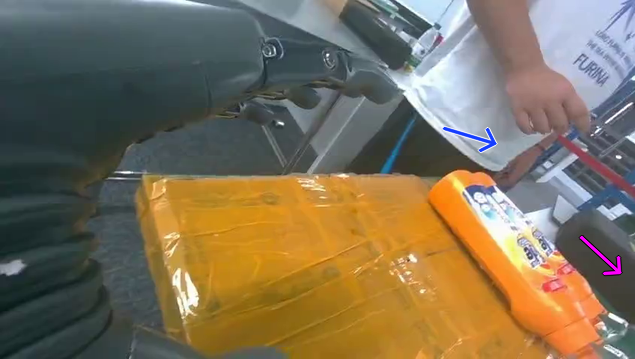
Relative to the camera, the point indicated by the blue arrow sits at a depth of 68.9 centimeters.
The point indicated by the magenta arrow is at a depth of 67.9 centimeters.
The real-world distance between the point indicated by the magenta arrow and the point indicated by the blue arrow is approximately 38.4 centimeters.
